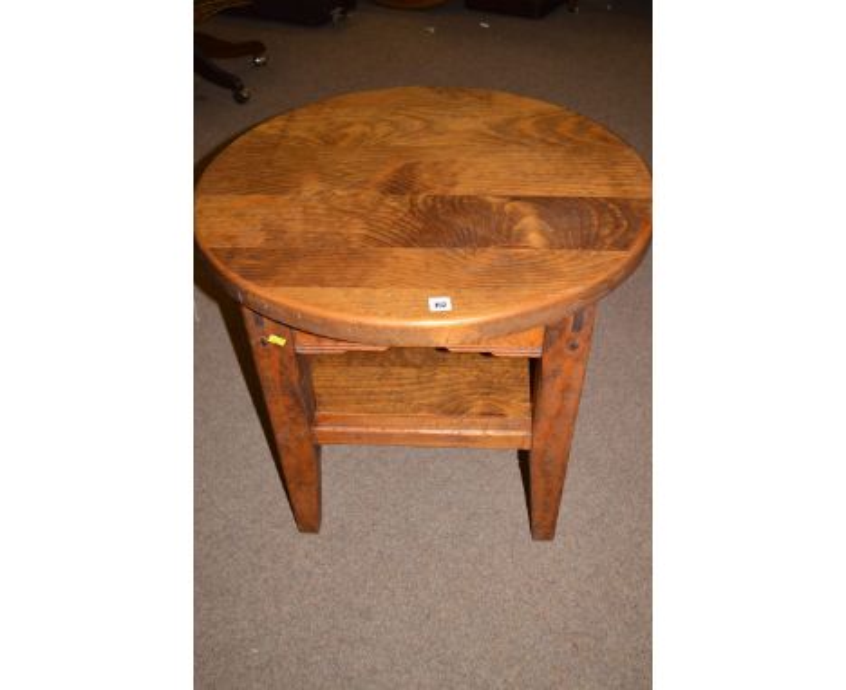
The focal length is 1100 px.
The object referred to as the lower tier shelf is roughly 0.34 m long.
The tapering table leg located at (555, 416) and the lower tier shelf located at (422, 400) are 0.23 m apart.
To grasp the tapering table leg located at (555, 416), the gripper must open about 0.06 m.
